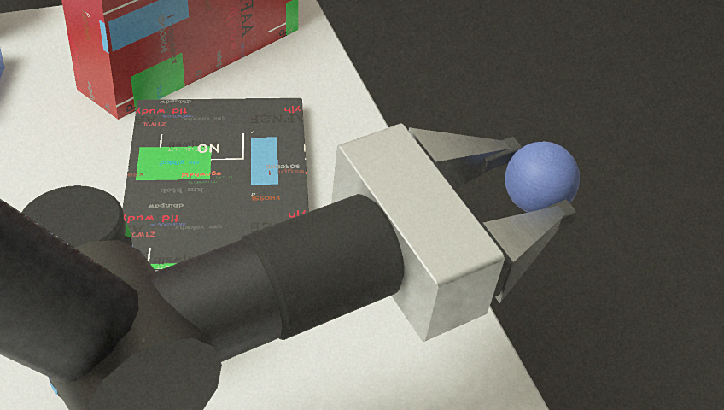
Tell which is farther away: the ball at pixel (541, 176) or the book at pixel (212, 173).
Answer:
the book
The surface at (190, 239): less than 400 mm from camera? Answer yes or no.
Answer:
no
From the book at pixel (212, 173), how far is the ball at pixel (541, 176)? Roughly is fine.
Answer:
roughly 330 mm
